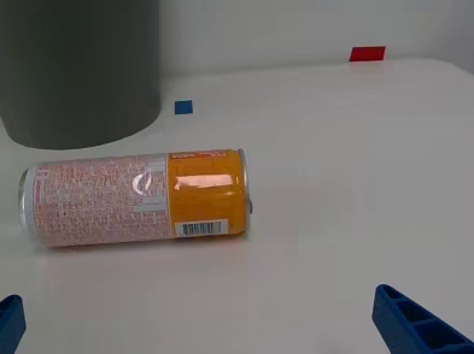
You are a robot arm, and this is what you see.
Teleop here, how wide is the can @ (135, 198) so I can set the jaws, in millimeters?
About 53 millimeters.

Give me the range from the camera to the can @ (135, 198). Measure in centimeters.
About 27.0 centimeters.

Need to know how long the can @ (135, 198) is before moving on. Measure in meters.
About 0.131 meters.

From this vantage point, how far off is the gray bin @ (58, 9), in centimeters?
About 35.7 centimeters.

